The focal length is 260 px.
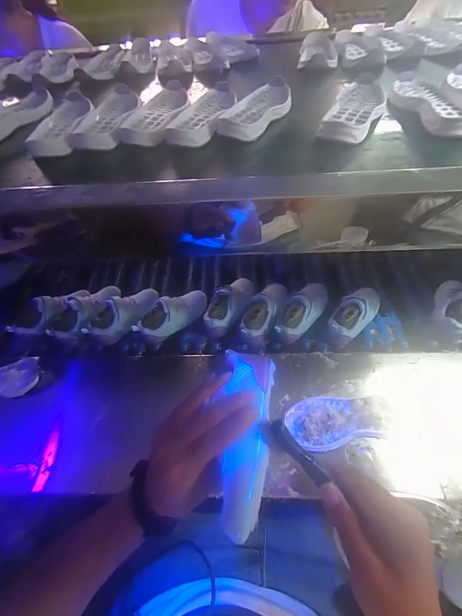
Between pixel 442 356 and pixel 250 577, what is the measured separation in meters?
0.52

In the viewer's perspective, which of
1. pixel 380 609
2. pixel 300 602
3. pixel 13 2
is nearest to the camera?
pixel 380 609

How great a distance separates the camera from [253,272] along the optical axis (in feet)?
2.42

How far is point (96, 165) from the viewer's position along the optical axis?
401 millimetres

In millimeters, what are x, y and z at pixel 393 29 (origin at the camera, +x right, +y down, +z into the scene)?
(366, -627, 580)

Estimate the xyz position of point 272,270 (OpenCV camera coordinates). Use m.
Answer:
(0.119, -0.106, 0.737)

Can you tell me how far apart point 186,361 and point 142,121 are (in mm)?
441

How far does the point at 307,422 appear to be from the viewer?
1.399 ft

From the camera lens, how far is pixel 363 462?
1.384 ft

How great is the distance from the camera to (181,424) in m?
0.26

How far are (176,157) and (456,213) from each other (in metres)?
0.92

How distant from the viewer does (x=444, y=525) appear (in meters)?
0.41

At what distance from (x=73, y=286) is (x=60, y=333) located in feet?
0.73

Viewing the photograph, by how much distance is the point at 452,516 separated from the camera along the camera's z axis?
0.38 metres

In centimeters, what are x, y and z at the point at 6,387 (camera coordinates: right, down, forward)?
(-45.7, 16.2, 52.5)

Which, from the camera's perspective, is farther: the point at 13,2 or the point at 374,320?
the point at 13,2

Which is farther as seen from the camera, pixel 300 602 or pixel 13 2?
pixel 13 2

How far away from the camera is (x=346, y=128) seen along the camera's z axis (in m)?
0.34

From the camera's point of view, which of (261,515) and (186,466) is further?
(261,515)

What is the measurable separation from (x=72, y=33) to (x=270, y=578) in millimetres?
1757

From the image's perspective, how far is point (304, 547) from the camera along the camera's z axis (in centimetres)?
42.9

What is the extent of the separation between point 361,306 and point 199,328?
1.204ft

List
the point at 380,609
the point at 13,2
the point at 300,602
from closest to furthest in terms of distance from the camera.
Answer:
the point at 380,609, the point at 300,602, the point at 13,2
